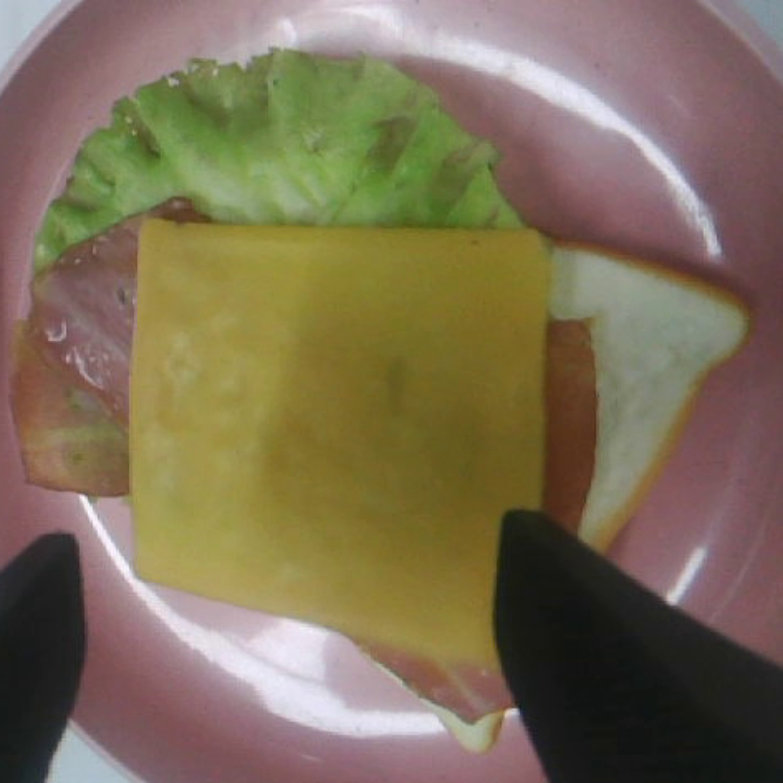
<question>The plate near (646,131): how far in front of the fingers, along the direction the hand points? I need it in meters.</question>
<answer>0.065</answer>
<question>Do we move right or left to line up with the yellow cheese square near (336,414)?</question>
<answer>right</answer>
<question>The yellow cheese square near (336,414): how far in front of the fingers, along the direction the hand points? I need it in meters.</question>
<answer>0.043</answer>
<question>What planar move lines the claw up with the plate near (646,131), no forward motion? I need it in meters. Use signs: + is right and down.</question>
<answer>[0.074, -0.057]</answer>
